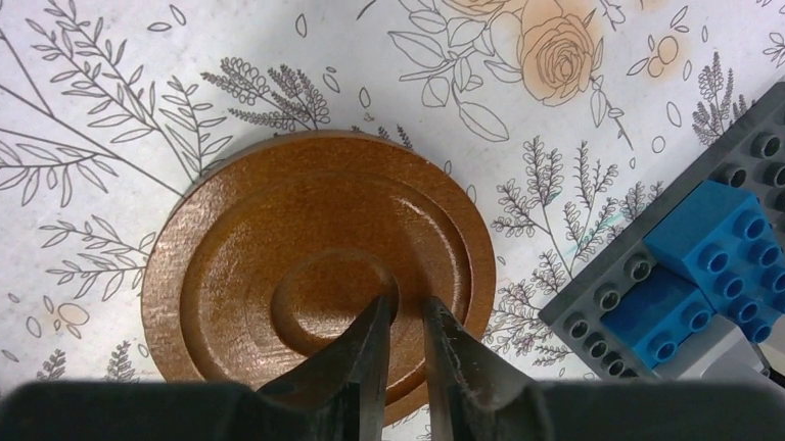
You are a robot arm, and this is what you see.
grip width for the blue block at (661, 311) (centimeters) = 3.2
